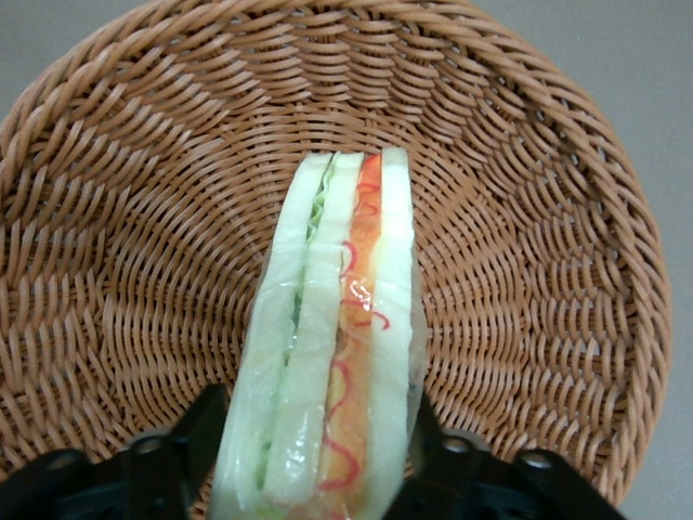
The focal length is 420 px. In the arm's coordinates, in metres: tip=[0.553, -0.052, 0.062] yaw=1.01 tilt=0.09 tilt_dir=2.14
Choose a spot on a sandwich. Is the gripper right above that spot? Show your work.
Sandwich: pixel (330, 359)
Spot straight below the gripper: (318, 400)
Gap right in the picture: about 0.004 m
Gap up in the picture: about 0.029 m
Picture right, in the arm's axes = (cos(yaw), sin(yaw)) = (cos(1.01), sin(1.01)) = (0.532, 0.847)
Picture up, in the arm's axes = (-sin(yaw), cos(yaw)) = (-0.847, 0.532)
Move = gap right * picture right + gap up * picture up = 0.004 * (0.532, 0.847) + 0.029 * (-0.847, 0.532) = (-0.022, 0.019) m
Target = tip + move = (0.553, -0.052) + (-0.022, 0.019) = (0.531, -0.033) m
Length of the move = sqrt((-0.022)^2 + 0.019^2) = 0.029 m
Lined up (within 0.02 m)? 0.029 >= 0.02, so no
